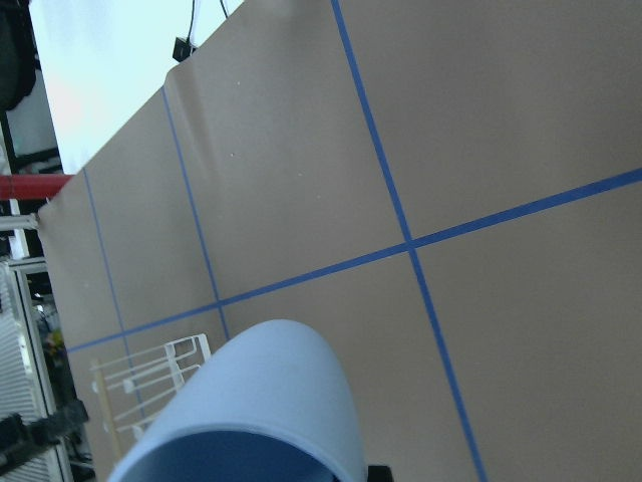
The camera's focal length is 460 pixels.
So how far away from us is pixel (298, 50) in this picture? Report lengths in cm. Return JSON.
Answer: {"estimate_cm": 60.4}
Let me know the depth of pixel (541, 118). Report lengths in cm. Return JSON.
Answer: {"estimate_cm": 41.9}
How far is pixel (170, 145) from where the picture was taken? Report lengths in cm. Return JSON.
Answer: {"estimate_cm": 83.5}
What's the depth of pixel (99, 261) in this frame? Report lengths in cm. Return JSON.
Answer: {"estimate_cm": 110.1}
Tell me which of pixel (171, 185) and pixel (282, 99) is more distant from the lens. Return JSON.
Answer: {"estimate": "pixel (171, 185)"}
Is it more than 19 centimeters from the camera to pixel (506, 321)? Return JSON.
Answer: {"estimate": true}
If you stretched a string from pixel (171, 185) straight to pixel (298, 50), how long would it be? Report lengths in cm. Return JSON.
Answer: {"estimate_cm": 37.7}
